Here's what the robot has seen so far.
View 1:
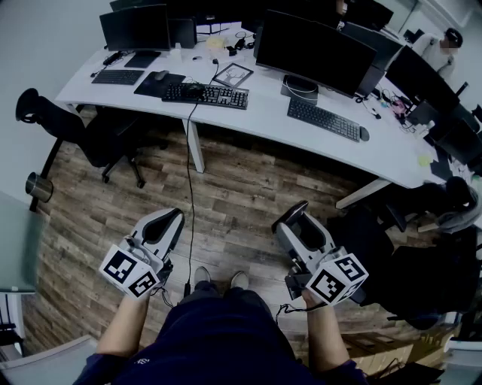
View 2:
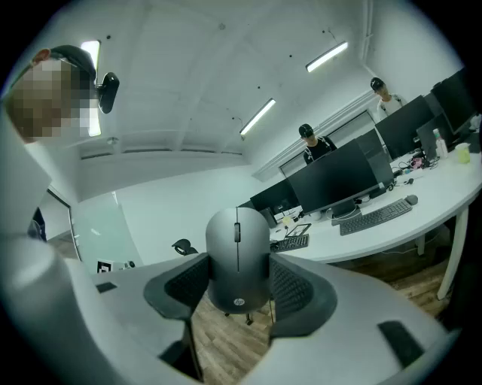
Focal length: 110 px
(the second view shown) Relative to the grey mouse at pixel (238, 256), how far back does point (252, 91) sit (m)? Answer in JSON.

{"estimate_m": 2.16}

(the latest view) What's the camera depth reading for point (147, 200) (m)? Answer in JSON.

{"estimate_m": 1.86}

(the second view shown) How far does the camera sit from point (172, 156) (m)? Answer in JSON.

{"estimate_m": 2.65}

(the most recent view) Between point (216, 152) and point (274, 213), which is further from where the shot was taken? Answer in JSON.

{"estimate": "point (216, 152)"}

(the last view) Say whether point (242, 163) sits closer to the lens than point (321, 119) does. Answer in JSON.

{"estimate": false}

